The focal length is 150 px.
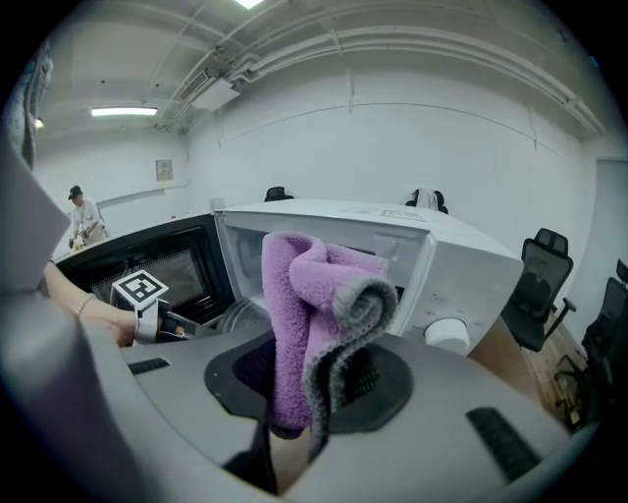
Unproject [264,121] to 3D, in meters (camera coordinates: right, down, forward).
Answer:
(-0.790, -2.052, 1.877)

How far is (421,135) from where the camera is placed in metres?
1.20

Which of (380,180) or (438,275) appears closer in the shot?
(438,275)

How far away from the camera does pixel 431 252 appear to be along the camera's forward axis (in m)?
0.09

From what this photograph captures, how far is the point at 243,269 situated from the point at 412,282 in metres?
0.35

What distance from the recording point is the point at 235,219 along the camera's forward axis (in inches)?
9.64

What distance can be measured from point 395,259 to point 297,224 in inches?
4.58

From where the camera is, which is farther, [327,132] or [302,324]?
[327,132]

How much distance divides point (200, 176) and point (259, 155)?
202.4 centimetres

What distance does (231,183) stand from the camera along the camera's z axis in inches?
99.35

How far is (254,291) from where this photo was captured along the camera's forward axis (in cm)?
35.9

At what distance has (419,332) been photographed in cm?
10.9

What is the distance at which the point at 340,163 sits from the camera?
5.545 feet

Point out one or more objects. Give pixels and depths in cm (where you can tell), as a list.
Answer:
- cloth (303, 313): 7.5 cm
- person (84, 218)

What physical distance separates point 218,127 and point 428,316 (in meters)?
3.98

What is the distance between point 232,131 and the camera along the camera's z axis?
216.6 cm

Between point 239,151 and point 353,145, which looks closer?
point 353,145

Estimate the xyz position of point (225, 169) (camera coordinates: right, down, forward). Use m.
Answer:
(-1.761, -1.594, 2.492)
